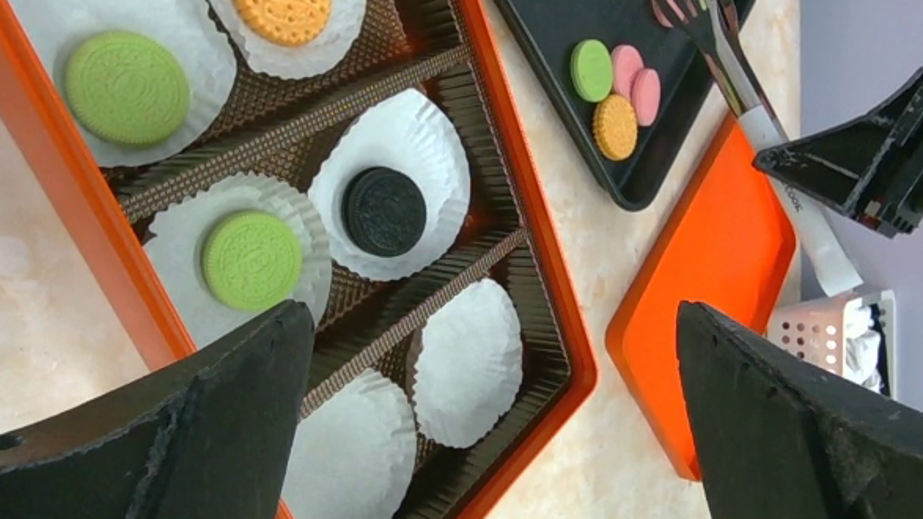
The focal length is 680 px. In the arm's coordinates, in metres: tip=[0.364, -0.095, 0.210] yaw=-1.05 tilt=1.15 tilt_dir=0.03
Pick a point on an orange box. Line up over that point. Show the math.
Orange box: pixel (18, 87)
Going straight down, the gripper lands at: (167, 297)
Offset right in the picture ~ -0.063 m
Offset up in the picture ~ 0.067 m
Picture right, in the arm's axes = (cos(yaw), sin(yaw)) = (cos(-1.05), sin(-1.05)) = (0.498, -0.867)
Picture up, in the arm's axes = (-sin(yaw), cos(yaw)) = (0.867, 0.498)
Move = offset right * picture right + offset up * picture up = -0.063 * (0.498, -0.867) + 0.067 * (0.867, 0.498) = (0.027, 0.088) m
Target = tip + move = (0.364, -0.095) + (0.027, 0.088) = (0.391, -0.007) m
Distance to move = sqrt(0.027**2 + 0.088**2) = 0.092 m
Lined up before the move (within 0.02 m)? 0.092 >= 0.02, so no
